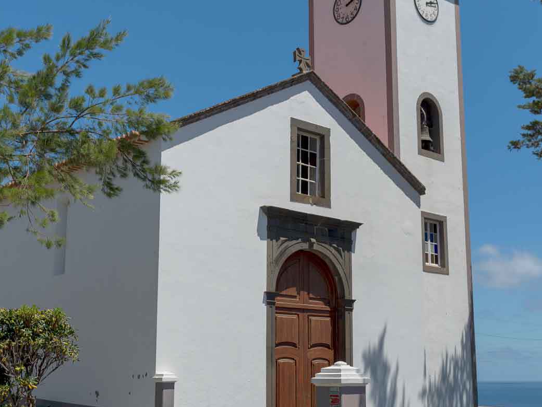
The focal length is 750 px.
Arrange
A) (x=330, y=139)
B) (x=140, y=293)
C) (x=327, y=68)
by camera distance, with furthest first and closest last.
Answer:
(x=327, y=68)
(x=330, y=139)
(x=140, y=293)

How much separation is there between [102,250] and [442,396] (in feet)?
27.4

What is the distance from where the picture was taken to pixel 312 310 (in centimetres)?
1430

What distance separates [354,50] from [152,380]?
34.5ft

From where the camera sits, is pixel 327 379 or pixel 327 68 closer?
pixel 327 379

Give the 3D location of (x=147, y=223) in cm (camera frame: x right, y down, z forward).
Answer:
(-205, 34, 1246)

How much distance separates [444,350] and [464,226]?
124 inches

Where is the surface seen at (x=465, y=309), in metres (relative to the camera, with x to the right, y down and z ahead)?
(4.77, 2.58, 18.32)

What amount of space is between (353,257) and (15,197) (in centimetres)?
745

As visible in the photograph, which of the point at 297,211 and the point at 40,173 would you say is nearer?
the point at 40,173

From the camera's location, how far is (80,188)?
33.6 ft

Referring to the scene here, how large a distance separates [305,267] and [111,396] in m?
4.29

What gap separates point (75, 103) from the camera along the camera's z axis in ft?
32.3

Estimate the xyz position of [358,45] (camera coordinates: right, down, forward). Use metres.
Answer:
(2.21, -3.99, 18.90)

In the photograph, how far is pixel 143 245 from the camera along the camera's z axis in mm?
12460

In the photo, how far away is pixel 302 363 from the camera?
1398 cm

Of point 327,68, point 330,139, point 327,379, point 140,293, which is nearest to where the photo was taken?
point 327,379

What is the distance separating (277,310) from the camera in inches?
543

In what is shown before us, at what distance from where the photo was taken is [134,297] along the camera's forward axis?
491 inches

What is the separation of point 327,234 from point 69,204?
5.04 metres

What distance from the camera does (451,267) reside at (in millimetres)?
18077

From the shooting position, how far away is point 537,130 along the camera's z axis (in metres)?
17.0

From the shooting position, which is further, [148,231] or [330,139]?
[330,139]
